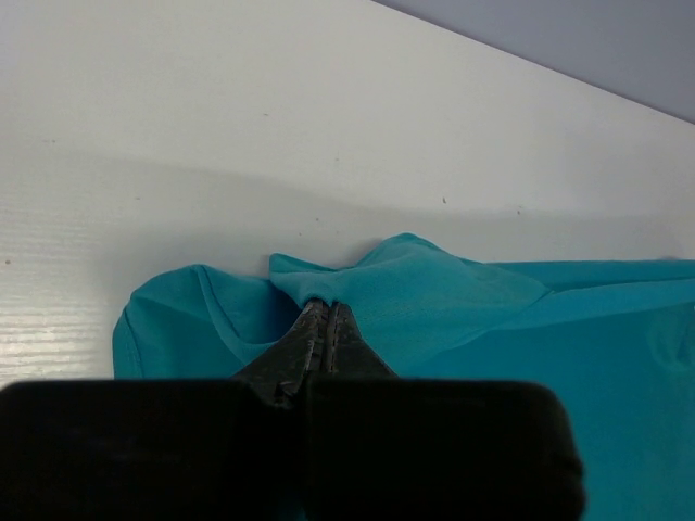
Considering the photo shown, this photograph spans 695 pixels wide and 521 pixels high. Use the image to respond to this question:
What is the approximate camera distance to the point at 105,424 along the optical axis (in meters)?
0.032

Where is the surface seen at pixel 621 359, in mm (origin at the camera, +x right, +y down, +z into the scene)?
(245, 85, 377)

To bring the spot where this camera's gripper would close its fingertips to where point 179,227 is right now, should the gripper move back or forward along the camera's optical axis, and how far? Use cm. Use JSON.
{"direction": "forward", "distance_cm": 8.5}

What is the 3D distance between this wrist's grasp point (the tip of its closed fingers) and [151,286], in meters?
0.116

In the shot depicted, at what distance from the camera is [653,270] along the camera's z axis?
401 mm

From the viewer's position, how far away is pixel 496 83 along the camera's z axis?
36.7 cm

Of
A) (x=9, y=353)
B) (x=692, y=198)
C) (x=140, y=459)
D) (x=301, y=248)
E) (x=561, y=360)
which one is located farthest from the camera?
(x=692, y=198)

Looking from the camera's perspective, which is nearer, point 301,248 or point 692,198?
point 301,248

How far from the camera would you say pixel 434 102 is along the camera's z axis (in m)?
0.331

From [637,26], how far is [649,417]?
1.112 feet

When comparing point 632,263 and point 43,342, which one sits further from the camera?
point 632,263

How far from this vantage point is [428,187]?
319mm

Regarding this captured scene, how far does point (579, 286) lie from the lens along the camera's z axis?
36.0 centimetres

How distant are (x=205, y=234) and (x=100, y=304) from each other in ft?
0.209

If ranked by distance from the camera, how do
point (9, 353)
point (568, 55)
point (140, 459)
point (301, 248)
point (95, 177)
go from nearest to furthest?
point (140, 459) → point (9, 353) → point (95, 177) → point (301, 248) → point (568, 55)

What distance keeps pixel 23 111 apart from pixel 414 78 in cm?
25.0

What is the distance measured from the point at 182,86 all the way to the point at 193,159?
4.3 cm

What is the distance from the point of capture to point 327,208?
278mm

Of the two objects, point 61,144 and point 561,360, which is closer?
point 61,144

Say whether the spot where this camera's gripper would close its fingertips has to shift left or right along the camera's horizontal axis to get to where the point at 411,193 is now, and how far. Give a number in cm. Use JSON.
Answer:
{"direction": "right", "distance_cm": 5.2}

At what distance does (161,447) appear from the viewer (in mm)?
31

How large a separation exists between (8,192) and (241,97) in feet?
0.432

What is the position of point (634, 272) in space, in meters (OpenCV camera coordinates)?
(0.266, 0.008, 0.392)

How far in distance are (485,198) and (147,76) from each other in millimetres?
255

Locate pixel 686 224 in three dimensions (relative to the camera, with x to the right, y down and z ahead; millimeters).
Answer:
(397, -47, 493)

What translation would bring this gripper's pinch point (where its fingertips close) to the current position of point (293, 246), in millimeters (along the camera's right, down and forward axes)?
(-27, -28, 115)

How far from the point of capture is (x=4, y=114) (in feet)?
0.664
